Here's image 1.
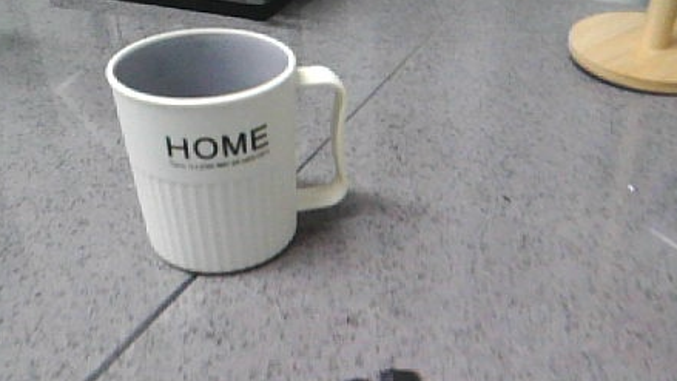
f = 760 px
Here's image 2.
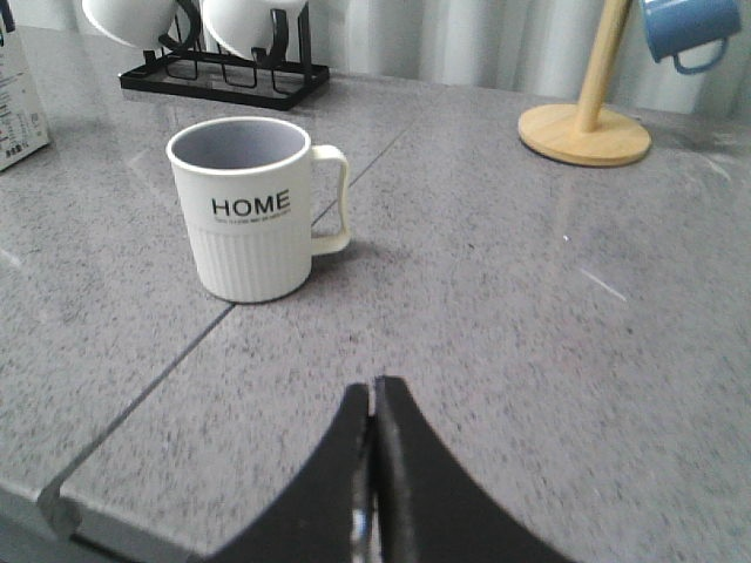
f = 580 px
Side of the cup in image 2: left.
